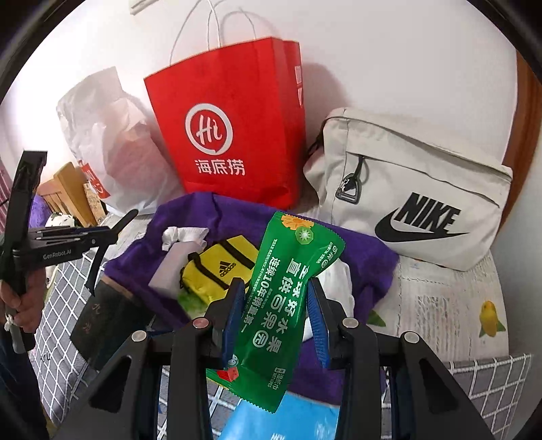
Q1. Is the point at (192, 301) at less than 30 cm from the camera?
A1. Yes

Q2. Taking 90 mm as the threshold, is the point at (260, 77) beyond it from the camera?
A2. Yes

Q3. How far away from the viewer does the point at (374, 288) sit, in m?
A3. 0.207 m

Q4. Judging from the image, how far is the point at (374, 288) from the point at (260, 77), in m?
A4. 0.274 m

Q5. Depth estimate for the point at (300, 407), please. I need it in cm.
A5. 11.7 cm

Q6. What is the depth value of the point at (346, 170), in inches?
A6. 10.2 in

